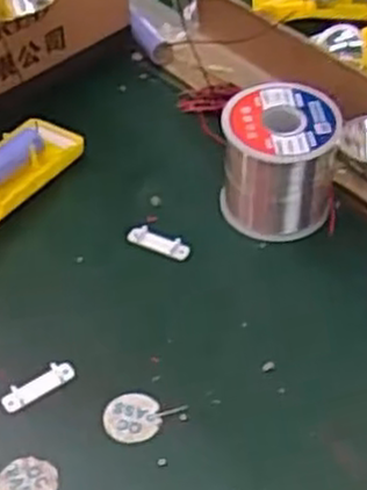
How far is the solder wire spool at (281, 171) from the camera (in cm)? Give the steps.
Edge pixels: (280, 81), (280, 242)
Actual span ≈ 9.4 cm
Span in pixels = 242 − 81 = 161 px
Focal length ≈ 850 px
Depth = focal length × actual span ÷ span in pixels = 850 × 9.4 ÷ 161 = 49.6 cm
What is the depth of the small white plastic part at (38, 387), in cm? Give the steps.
Edge pixels: (1, 405), (72, 364)
Actual span ≈ 4.1 cm
Span in pixels = √((72 − 1)² + (405 − 364)²) = 82 px
Depth = focal length × actual span ÷ span in pixels = 850 × 4.1 ÷ 82 = 42.5 cm
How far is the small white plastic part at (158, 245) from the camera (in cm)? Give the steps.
Edge pixels: (129, 230), (190, 254)
Actual span ≈ 3.8 cm
Span in pixels = √((190 − 129)² + (254 − 230)²) = 66 px
Depth = focal length × actual span ÷ span in pixels = 850 × 3.8 ÷ 66 = 48.9 cm
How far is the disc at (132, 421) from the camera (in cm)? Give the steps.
Edge pixels: (101, 419), (162, 419)
Actual span ≈ 3.0 cm
Span in pixels = 162 − 101 = 61 px
Depth = focal length × actual span ÷ span in pixels = 850 × 3.0 ÷ 61 = 41.8 cm
